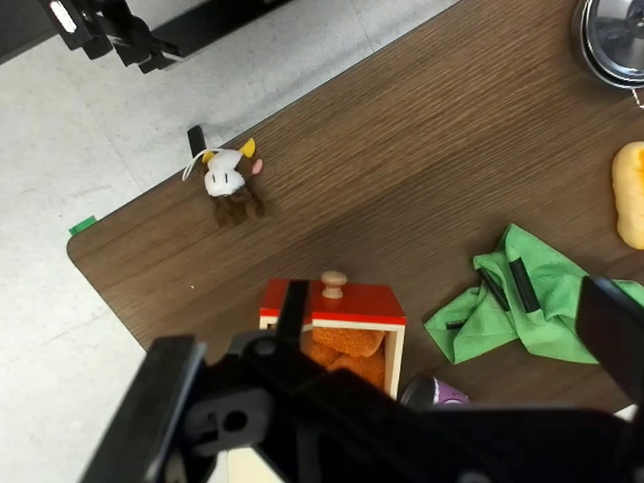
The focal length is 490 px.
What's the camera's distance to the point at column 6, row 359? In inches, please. Roughly 52.2 in from the viewpoint.
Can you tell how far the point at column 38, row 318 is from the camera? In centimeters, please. Roughly 129.4 cm from the viewpoint.
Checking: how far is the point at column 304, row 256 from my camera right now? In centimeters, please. About 48.4 cm.
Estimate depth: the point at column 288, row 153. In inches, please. Approximately 17.8 in.
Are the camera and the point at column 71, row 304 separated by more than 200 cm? No
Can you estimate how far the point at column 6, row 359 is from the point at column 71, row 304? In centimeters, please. 23.3 cm or so.
